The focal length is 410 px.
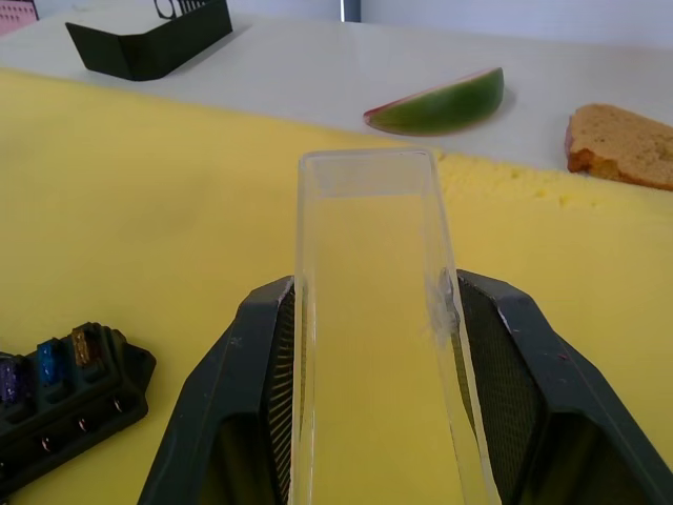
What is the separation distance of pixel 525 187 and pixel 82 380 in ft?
0.90

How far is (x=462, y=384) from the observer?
82mm

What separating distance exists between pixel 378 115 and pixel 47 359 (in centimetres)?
30.9

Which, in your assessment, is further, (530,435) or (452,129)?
(452,129)

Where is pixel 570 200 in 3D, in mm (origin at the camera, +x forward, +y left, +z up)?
(270, -153, 34)

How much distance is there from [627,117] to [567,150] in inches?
2.35

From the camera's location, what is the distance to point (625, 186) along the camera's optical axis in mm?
275

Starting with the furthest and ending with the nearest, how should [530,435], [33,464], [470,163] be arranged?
[470,163] > [33,464] > [530,435]

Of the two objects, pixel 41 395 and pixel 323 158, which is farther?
pixel 41 395

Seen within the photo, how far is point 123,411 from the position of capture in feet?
0.58

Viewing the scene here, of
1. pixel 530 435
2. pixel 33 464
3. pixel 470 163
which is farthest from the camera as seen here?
pixel 470 163

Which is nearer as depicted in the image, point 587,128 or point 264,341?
point 264,341

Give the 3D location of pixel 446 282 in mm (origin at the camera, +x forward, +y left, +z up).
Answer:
(95, -25, -7)

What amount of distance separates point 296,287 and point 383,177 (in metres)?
0.05

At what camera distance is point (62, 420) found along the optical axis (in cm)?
16.6

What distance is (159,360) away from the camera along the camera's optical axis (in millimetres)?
202

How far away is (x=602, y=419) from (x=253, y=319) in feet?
0.18

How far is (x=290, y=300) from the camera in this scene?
8.6 centimetres

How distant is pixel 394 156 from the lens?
12.0cm

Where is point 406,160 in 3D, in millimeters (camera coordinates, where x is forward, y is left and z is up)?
(121, -20, 27)

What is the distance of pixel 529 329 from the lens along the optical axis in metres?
0.07

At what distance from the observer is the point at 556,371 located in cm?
6.1

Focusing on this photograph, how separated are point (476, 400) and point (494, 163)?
25.7 centimetres
